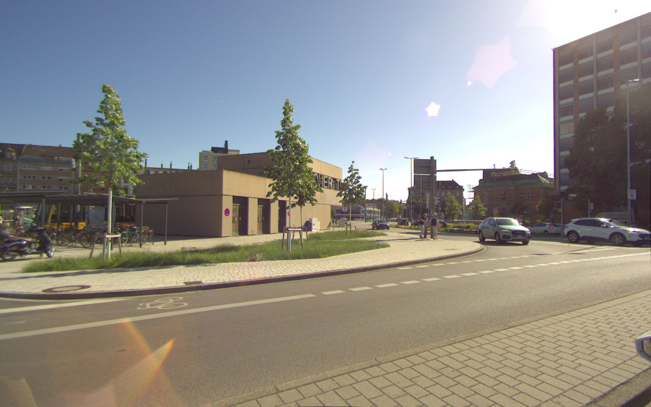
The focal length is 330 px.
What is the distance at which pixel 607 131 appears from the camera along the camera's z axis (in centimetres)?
4225

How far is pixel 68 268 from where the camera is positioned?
967cm

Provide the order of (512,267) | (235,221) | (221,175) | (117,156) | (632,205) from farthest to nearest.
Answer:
(632,205) > (235,221) > (221,175) > (117,156) > (512,267)

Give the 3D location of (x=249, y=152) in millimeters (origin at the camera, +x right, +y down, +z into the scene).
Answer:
(-7915, -5129, 33512)

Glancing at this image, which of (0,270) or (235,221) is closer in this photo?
(0,270)

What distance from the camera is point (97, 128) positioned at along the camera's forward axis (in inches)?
424

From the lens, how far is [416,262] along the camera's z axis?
1072cm

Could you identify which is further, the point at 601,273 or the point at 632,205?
the point at 632,205

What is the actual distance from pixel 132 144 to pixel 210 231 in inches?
495

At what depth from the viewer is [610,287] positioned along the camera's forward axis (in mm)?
6700

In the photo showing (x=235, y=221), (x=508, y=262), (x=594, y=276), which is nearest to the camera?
(x=594, y=276)

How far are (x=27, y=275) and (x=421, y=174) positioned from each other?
24.0m

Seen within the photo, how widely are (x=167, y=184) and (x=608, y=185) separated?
170 ft

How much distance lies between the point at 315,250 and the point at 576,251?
10636 millimetres

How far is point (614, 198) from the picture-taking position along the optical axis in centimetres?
4428

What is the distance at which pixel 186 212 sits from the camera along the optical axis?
2447 centimetres

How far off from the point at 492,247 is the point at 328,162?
25.8 metres

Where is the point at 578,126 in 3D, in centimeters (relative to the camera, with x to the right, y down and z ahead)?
(3412, -1044, 4537)

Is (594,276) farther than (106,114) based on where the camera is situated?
No

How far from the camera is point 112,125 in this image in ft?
37.6

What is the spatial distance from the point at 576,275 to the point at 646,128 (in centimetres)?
4384

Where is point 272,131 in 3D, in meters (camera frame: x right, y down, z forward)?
(-2.30, -2.98, 13.86)

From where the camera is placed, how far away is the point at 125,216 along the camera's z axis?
30.2 meters
